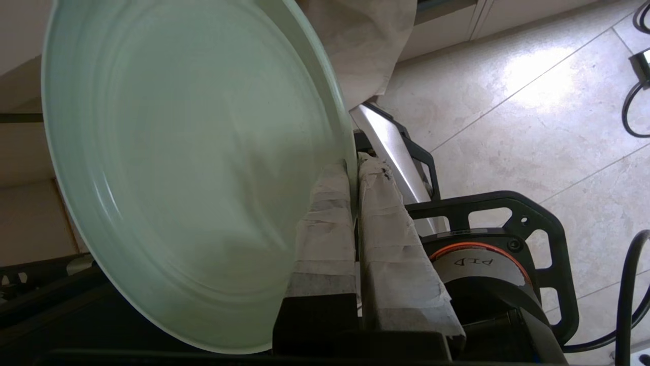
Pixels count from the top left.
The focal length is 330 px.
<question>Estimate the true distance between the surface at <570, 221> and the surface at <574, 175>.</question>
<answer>14.7 centimetres</answer>
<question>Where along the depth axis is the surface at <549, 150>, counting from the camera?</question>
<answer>100.1 centimetres</answer>
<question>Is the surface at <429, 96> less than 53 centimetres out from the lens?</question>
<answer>No</answer>
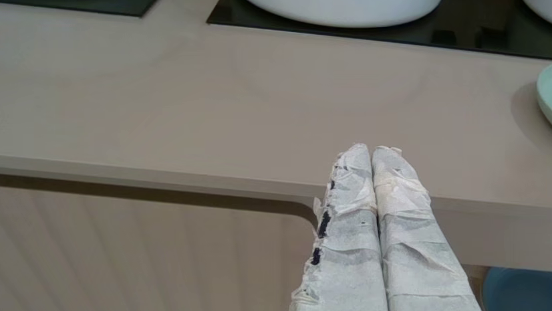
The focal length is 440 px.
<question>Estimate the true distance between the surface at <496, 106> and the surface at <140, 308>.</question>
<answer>44.9 centimetres</answer>
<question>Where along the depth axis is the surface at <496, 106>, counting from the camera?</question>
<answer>44.6 centimetres</answer>
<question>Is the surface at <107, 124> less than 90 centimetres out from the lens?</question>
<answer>Yes</answer>
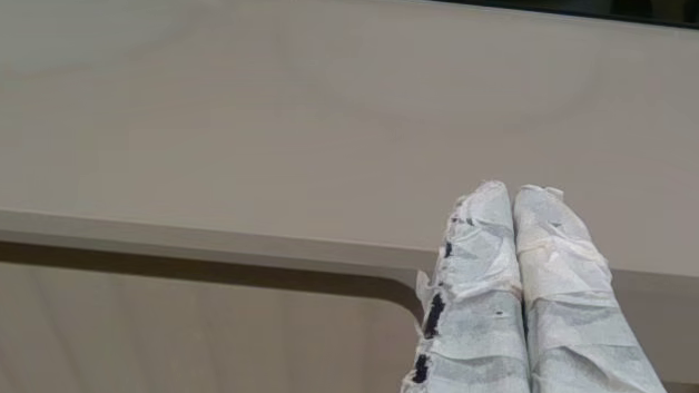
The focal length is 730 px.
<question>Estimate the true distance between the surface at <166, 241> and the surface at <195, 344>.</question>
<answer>7.3 centimetres</answer>
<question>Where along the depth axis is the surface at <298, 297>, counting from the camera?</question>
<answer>37.9 centimetres</answer>
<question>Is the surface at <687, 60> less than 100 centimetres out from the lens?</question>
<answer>Yes</answer>
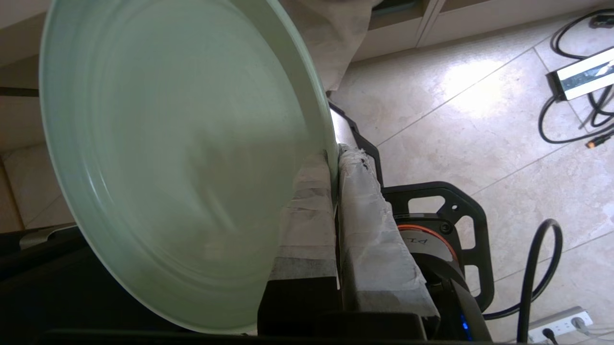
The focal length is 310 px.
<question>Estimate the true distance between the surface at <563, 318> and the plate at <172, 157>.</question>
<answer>146.9 centimetres</answer>
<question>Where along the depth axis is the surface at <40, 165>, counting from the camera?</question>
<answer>155.2 centimetres</answer>
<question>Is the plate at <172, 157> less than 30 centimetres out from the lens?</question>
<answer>Yes</answer>
